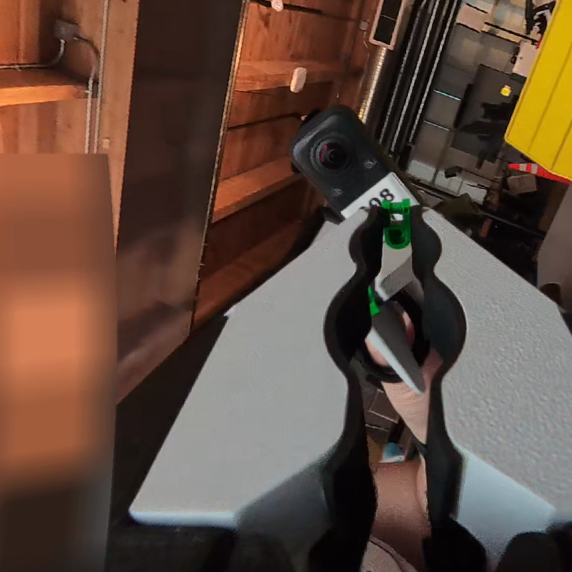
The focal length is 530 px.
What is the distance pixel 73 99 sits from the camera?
335.2 cm

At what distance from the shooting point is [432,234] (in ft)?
0.373

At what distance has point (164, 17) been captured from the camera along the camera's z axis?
10.380 ft

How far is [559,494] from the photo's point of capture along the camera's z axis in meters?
0.061

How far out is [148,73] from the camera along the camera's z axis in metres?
3.355

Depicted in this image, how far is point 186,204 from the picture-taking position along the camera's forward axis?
3729 mm
